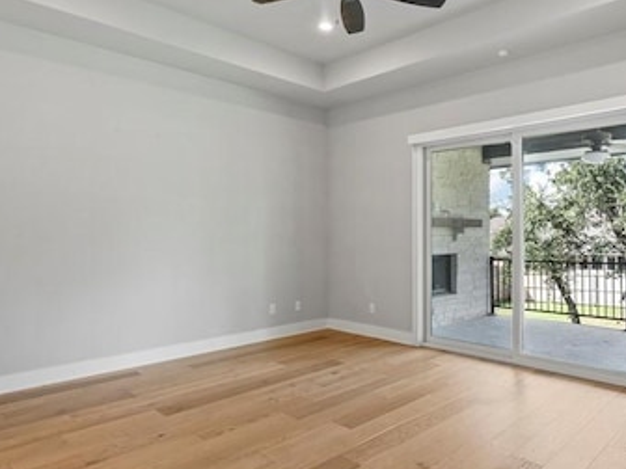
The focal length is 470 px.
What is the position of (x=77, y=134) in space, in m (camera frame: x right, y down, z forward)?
(-2.01, -0.88, 4.39)

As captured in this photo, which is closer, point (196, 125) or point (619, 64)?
point (619, 64)

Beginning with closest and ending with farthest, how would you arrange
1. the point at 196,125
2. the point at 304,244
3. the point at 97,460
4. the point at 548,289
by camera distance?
the point at 97,460 < the point at 548,289 < the point at 196,125 < the point at 304,244

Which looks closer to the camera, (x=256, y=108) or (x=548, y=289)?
(x=548, y=289)

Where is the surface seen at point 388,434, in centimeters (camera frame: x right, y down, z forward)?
(49, 124, 286)

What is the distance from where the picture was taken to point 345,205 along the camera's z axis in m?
6.05

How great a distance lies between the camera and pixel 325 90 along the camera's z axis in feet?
18.0

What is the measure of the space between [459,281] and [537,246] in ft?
3.38

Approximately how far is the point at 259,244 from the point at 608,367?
379cm

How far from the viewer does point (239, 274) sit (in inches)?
213

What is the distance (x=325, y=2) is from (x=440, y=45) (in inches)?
44.9

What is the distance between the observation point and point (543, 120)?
4007 millimetres

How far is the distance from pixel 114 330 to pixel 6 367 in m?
0.81

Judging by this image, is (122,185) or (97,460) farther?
(122,185)

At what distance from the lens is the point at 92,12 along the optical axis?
3945 millimetres

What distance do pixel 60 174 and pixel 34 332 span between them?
52.4 inches

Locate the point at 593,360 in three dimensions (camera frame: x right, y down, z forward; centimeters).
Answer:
(252, 112, 388)

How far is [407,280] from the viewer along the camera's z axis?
17.3ft

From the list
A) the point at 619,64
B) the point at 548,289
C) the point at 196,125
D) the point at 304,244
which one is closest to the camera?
the point at 619,64

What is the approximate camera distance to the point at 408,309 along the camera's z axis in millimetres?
5264

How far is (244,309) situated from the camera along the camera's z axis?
5.46 metres

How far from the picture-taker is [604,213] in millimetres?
3768

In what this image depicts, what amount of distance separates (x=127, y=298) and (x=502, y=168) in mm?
3842
